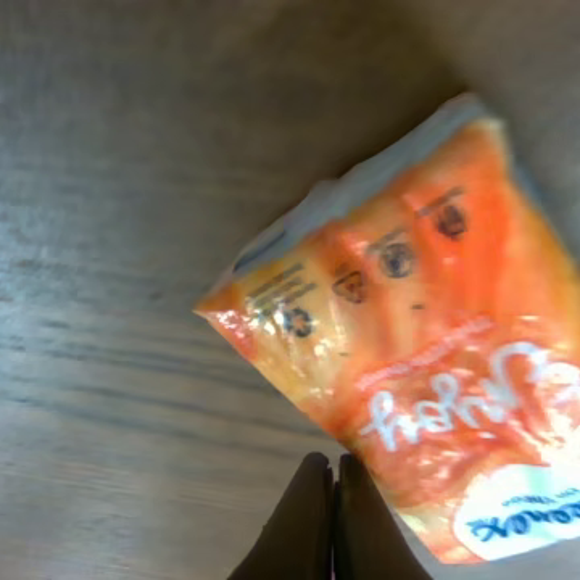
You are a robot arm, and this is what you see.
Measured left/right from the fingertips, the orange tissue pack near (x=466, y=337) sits 2.2 cm right.
